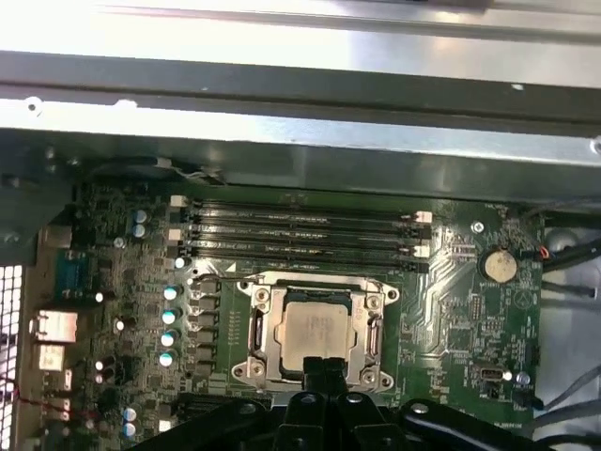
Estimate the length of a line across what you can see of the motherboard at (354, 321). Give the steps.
Actual size ≈ 30.2 cm
Edges: (39, 313), (537, 326)
Size in pixels = √((537 - 39)² + (326 - 313)²) = 498 px
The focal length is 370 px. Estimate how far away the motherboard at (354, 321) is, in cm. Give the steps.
Depth = focal length × actual size / size in pixels = 370 × 30.2 / 498 = 22.4 cm
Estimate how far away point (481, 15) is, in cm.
26.3
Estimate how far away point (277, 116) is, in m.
0.090
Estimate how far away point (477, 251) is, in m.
0.238
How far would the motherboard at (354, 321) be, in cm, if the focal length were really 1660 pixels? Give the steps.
Depth = focal length × actual size / size in pixels = 1660 × 30.2 / 498 = 100.7 cm
